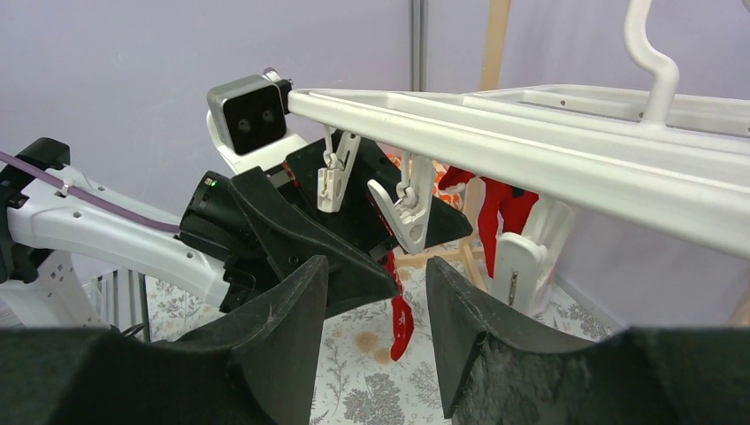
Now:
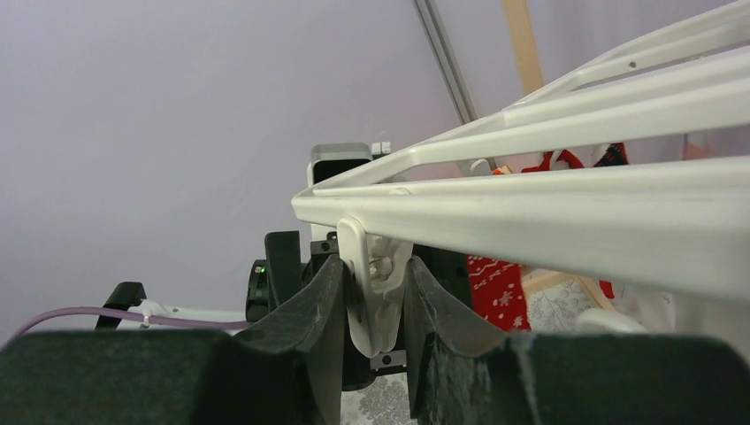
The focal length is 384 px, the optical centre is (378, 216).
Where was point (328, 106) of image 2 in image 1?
[298, 34]
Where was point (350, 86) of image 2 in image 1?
[326, 23]
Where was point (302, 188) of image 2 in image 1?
hidden
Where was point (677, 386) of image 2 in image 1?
on the gripper
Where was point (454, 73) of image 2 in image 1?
[421, 52]
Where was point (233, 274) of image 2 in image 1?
[143, 167]
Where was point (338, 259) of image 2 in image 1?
moved
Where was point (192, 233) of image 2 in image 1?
[111, 108]
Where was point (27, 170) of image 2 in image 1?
out of view
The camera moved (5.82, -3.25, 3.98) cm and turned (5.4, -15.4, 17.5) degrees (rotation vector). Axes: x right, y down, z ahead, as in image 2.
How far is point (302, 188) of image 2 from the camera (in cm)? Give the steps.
Match in image 1: hidden, so can't triangulate
Estimated depth ~ 78.8 cm
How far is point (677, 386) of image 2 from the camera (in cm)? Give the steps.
Match in image 1: it moves with the camera, so can't triangulate
Estimated depth ~ 3.1 cm
